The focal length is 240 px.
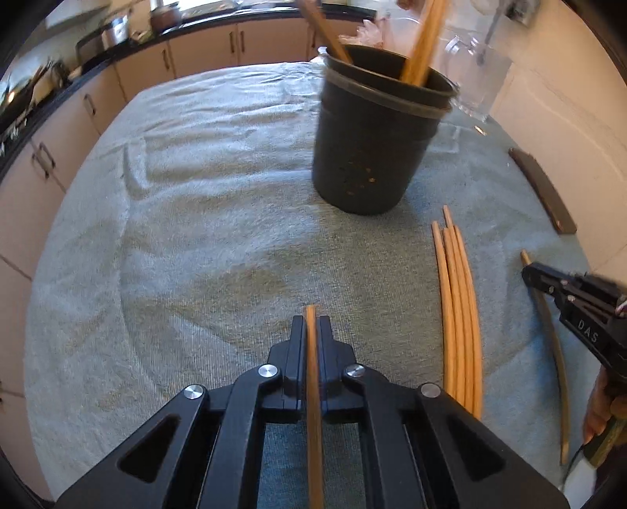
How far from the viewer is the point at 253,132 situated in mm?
207

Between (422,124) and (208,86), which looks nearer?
(422,124)

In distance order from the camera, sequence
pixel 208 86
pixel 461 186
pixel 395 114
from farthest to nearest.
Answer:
1. pixel 208 86
2. pixel 461 186
3. pixel 395 114

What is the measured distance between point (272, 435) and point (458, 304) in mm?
137

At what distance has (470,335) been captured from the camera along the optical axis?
126 millimetres

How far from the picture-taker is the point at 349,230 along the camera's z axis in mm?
160

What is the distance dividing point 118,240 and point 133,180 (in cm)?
7.0

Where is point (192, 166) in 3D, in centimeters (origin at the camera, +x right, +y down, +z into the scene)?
(-10.4, -8.2, 18.0)

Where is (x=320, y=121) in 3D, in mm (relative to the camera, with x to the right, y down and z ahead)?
(5, -83, 127)

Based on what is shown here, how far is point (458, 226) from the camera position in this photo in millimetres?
172

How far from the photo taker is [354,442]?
100mm

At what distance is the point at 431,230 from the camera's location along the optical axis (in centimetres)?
16.7

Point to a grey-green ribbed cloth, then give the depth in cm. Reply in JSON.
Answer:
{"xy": [196, 235], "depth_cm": 14.9}

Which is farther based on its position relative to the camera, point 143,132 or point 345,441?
point 143,132

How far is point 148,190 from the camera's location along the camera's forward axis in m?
0.166

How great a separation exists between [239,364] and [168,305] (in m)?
0.057

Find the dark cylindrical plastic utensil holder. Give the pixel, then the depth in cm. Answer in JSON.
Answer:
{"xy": [372, 157], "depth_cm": 12.0}

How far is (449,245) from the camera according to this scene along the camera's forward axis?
15.8 cm

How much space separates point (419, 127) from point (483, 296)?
0.417 ft
